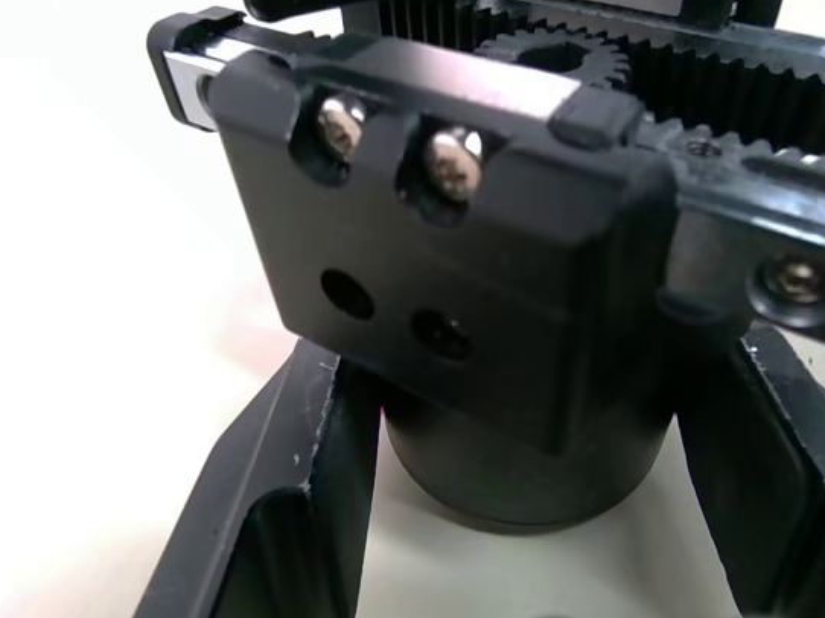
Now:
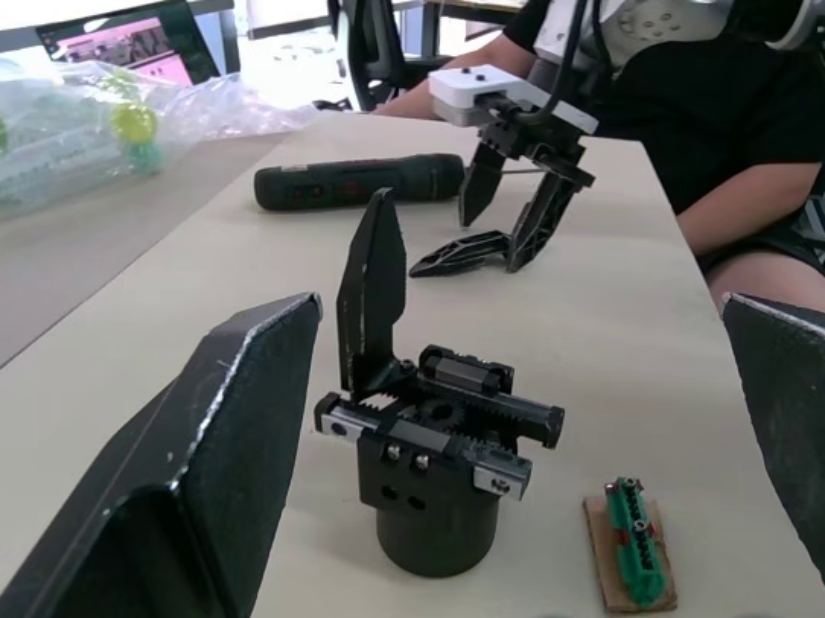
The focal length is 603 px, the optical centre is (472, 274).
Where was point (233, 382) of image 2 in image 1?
on the gripper
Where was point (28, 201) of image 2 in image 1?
out of view
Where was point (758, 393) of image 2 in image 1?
on the gripper
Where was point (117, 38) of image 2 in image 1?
out of view
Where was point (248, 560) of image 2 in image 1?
on the gripper
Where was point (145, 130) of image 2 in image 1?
out of view
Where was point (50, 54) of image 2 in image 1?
out of view
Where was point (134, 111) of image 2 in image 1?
out of view
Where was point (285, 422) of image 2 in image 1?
on the gripper
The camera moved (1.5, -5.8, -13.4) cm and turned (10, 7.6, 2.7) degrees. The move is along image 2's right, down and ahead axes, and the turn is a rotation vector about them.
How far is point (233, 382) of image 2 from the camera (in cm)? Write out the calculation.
Match in image 1: it moves with the camera, so can't triangulate
Depth ≈ 6.8 cm
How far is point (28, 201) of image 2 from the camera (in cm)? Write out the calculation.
Match in image 1: out of view, so can't triangulate
Depth ≈ 44.5 cm
